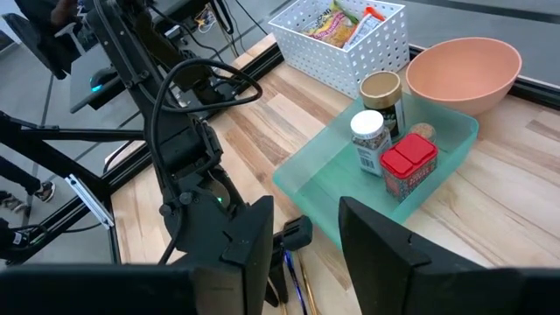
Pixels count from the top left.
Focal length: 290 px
If I pad the canvas so the red-lidded jar @ (409, 161) ends up centred, which side needs no padding, left or right?
Answer: Left
Was the camera aimed too far right to have the white-lidded jar @ (370, 130) centred?
Answer: No
Measuring the red-lidded jar @ (409, 161)'s sideways offset from the gripper along the camera's right-to-left axis, is it negative or positive?
Answer: Negative
If this photo were printed on thin paper and viewed from the printed side, on which side would the white-lidded jar @ (370, 130) be: left or right?
Answer: Right
